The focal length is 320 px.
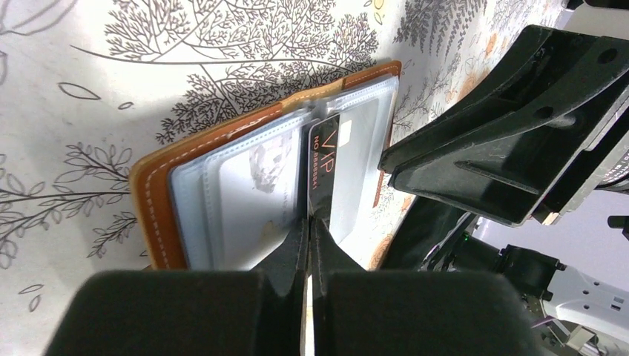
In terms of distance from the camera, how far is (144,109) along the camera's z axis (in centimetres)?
9.4

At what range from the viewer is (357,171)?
18.6 centimetres

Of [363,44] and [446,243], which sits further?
[446,243]

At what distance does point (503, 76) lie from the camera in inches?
7.25

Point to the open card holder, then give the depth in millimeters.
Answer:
[157,194], 97 millimeters

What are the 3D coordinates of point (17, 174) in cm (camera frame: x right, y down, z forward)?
(-7.4, -0.2, 7.8)

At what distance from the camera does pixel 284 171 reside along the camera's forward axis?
0.134 m

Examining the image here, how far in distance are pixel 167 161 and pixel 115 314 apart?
7.2 centimetres

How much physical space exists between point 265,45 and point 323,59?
0.111ft

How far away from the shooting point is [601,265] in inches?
26.62

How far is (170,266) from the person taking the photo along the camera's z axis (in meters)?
0.110

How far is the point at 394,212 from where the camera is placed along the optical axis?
28.5cm

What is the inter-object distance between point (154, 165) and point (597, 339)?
120.6 centimetres

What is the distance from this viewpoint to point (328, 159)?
0.491 ft

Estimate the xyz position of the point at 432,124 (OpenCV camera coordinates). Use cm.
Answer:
(6.8, -3.3, 18.8)

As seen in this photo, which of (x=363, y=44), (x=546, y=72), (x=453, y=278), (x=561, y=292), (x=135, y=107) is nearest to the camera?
(x=453, y=278)

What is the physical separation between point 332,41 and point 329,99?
1.06 inches
